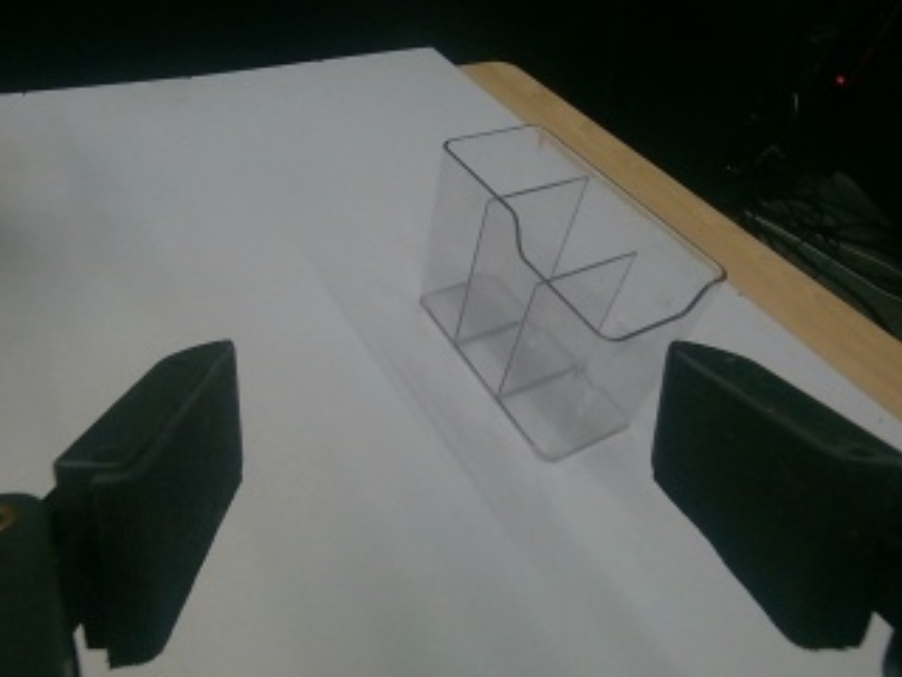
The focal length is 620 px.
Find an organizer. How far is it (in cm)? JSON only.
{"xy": [567, 283], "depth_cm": 27.0}
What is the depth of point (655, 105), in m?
1.597
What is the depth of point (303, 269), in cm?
37.4
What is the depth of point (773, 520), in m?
0.073
